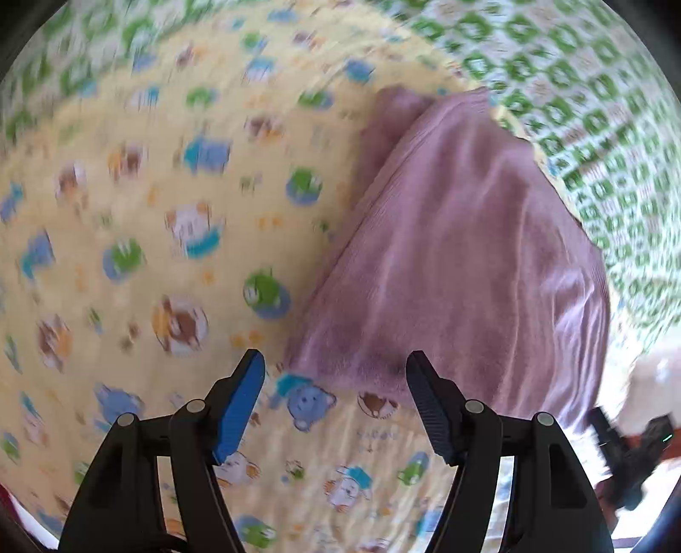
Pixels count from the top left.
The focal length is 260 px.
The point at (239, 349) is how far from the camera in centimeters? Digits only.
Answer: 15.7
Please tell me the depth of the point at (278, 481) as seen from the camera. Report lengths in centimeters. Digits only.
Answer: 14.2
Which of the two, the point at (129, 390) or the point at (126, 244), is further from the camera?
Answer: point at (126, 244)
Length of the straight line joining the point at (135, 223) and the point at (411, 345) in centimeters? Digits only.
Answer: 20.7
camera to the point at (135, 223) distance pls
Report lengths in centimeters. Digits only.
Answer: 14.6
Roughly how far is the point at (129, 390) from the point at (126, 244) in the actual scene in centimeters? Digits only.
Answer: 10.0
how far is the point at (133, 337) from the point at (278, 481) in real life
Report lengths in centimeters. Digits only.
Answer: 13.7
